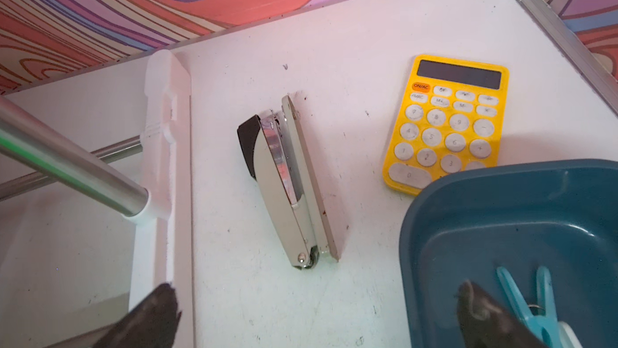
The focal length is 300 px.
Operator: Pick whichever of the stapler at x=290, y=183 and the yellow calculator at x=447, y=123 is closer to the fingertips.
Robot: the stapler
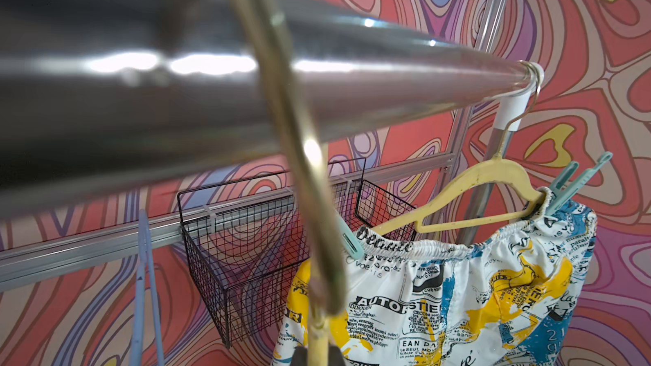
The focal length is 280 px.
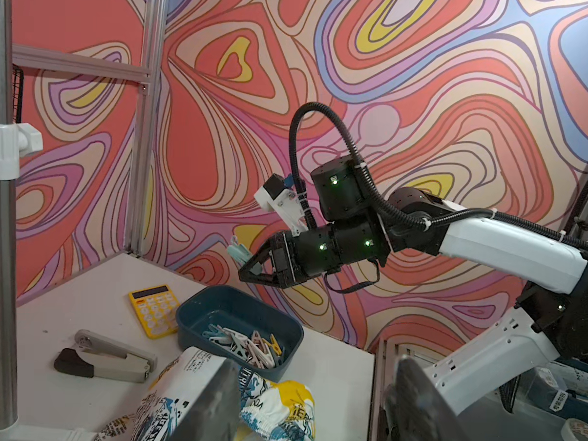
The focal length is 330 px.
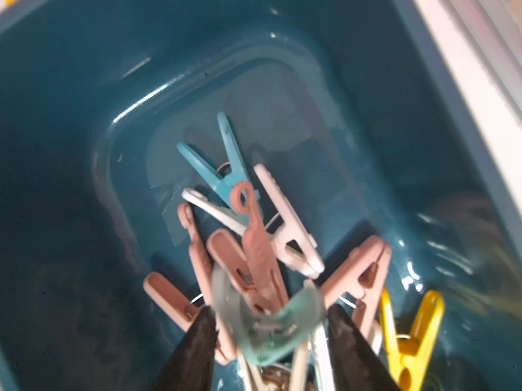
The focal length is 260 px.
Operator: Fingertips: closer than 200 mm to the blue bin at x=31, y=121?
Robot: yes
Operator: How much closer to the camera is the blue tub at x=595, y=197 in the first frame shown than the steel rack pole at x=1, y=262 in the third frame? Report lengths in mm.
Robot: 147 mm
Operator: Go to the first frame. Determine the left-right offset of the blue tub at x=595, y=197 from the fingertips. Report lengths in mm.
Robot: right: 184 mm
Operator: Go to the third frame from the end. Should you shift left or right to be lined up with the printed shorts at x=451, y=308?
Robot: right
